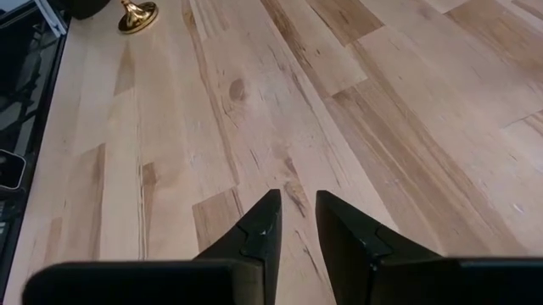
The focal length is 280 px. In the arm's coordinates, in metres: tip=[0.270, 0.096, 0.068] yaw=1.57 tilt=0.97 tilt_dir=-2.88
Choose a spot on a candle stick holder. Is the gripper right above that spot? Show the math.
Candle stick holder: at (144, 13)
Spot straight below the gripper: (339, 249)
Error right in the image ≈ -0.243 m
Error up in the image ≈ 0.358 m
Image right, in the arm's axes = (cos(yaw), sin(yaw)) = (cos(1.57), sin(1.57)) = (0.001, 1.000)
Image up, in the arm's axes = (-sin(yaw), cos(yaw)) = (-1.000, 0.001)
Move = error right × image right + error up × image up = -0.243 × (0.001, 1.000) + 0.358 × (-1.000, 0.001) = (-0.358, -0.243) m
Goal = tip + move = (0.270, 0.096) + (-0.358, -0.243) = (-0.088, -0.147) m
Length of the move = √((-0.358)² + (-0.243)²) = 0.433 m
Lined up (within 0.02 m)? 0.433 ≥ 0.02, so no
